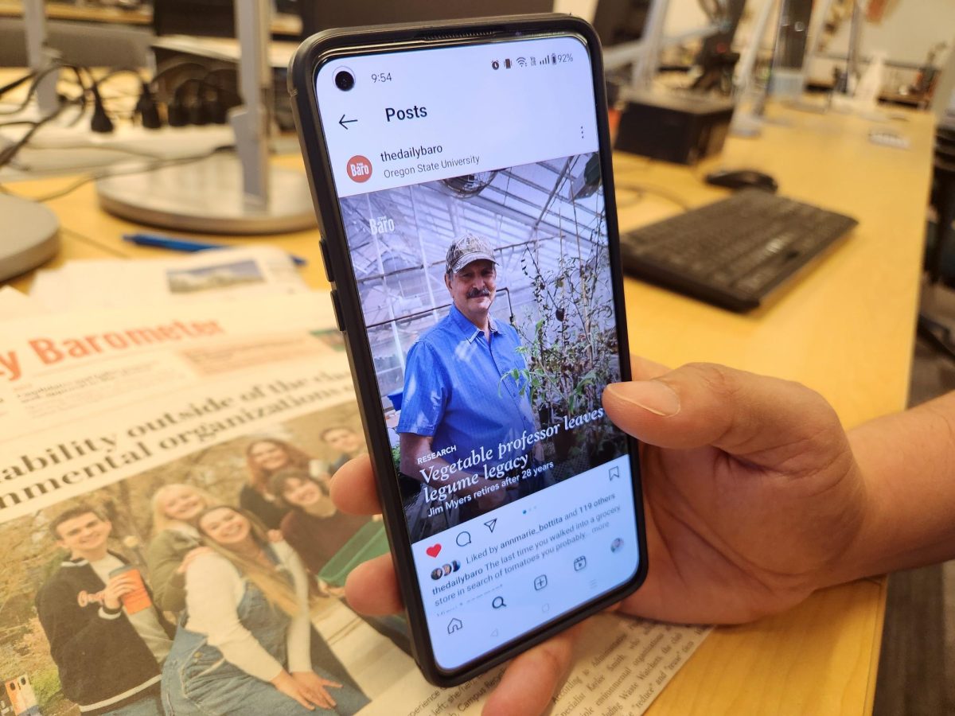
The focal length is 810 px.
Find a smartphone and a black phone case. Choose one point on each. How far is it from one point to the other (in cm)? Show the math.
Smartphone: pixel (481, 321), depth ≈ 20.9 cm
Black phone case: pixel (355, 315), depth ≈ 19.5 cm
Offset in the image plane ≈ 3.0 cm
Depth offset = 20.9 - 19.5 = 1.4 cm
Distance = sqrt(offset in the image plane^2 + depth offset^2) = sqrt(3.0^2 + 1.4^2) = 3.3 cm
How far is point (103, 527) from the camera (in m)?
0.227
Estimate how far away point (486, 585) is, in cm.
21.1
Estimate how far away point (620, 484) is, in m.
0.235
